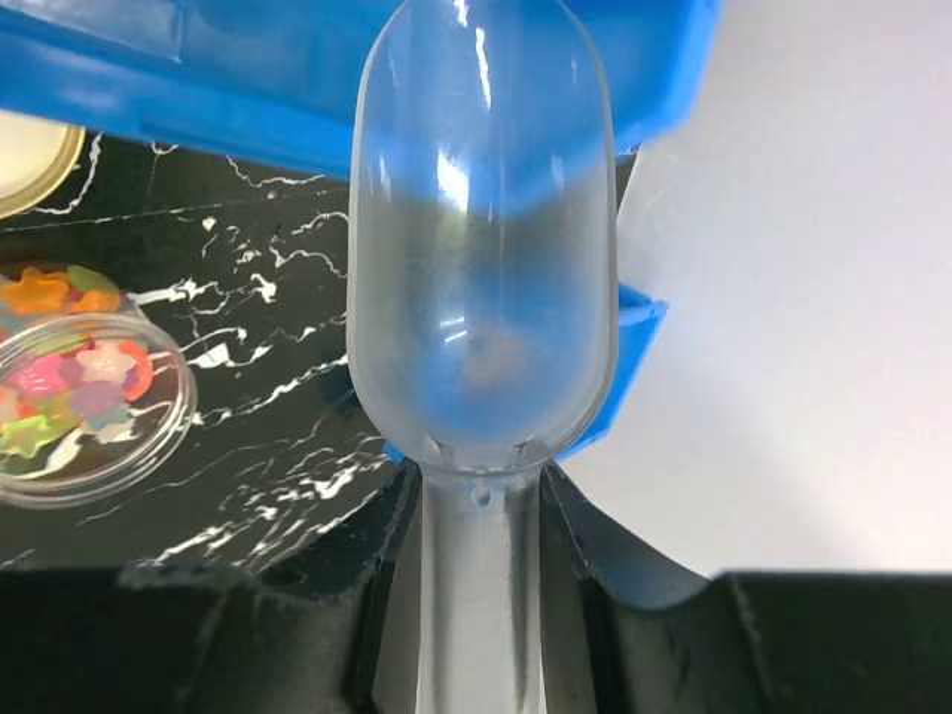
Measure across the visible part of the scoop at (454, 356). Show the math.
Real size ≈ 6.0 cm
Opposite edges: (348, 356), (615, 356)
Apparent size = 615 - 348 = 267 px
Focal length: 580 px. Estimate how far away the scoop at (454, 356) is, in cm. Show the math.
Depth = focal length × real size / apparent size = 580 × 6.0 / 267 = 13.0 cm
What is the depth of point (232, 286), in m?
0.31
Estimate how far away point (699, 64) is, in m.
0.15
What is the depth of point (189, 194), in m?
0.27
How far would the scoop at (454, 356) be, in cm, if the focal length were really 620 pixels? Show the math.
Depth = focal length × real size / apparent size = 620 × 6.0 / 267 = 13.9 cm
